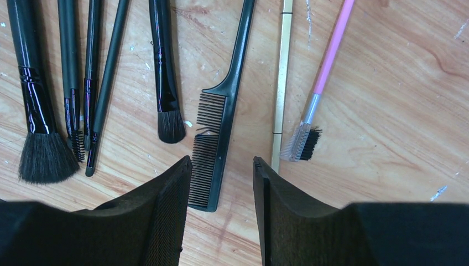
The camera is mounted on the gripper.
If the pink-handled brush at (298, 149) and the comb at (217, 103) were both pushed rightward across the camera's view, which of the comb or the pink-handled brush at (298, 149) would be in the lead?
the pink-handled brush

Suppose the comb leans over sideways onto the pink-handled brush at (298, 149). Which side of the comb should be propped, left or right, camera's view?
right

